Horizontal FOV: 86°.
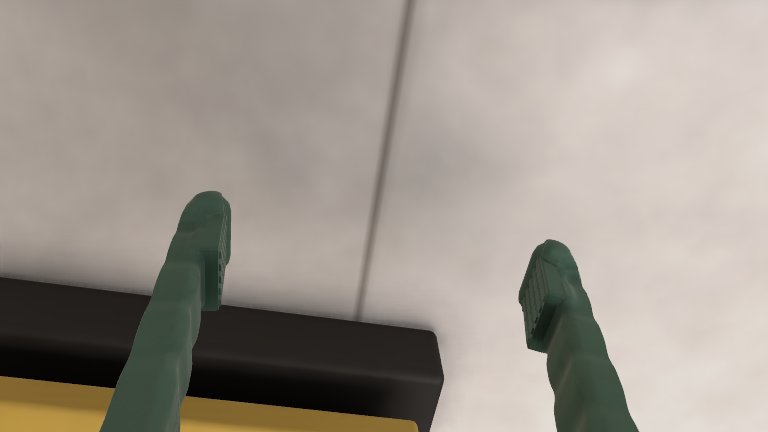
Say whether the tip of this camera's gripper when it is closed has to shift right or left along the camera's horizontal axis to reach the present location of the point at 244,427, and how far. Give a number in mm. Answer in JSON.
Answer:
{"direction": "left", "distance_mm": 71}

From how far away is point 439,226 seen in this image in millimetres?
271

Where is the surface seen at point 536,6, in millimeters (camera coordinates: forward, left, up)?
(220, -82, 112)

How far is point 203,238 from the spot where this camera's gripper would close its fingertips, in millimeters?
72

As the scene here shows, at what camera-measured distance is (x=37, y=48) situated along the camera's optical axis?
0.741 feet

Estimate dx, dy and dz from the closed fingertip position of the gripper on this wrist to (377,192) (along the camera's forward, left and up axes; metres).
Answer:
(0.085, 0.003, 0.029)

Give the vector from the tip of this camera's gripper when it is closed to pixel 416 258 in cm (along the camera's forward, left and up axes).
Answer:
(10.5, -2.3, -1.5)

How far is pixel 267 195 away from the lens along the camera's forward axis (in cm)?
26.2

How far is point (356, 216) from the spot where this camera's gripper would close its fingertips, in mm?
94

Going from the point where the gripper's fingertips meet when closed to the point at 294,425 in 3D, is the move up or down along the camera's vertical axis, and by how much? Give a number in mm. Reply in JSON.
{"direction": "down", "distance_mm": 96}

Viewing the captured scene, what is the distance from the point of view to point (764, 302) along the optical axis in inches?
11.74

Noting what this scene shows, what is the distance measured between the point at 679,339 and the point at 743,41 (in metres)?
0.210

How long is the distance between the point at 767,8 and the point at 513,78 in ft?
0.452

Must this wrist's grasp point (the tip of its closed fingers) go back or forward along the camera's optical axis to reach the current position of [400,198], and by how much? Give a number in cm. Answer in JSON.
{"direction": "forward", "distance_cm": 8.7}

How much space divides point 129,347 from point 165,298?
0.177 meters

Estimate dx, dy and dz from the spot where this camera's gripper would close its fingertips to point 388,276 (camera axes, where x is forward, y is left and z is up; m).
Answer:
(0.110, -0.004, -0.028)

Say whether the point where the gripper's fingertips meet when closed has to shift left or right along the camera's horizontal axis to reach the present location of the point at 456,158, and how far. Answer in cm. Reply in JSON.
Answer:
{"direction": "right", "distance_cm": 4.6}

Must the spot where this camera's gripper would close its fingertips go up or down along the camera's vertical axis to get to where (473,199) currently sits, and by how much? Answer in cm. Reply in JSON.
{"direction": "up", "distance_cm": 2.5}

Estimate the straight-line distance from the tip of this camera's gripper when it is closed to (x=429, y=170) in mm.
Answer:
95

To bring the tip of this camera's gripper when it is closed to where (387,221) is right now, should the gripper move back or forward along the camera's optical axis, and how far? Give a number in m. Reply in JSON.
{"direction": "forward", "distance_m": 0.093}
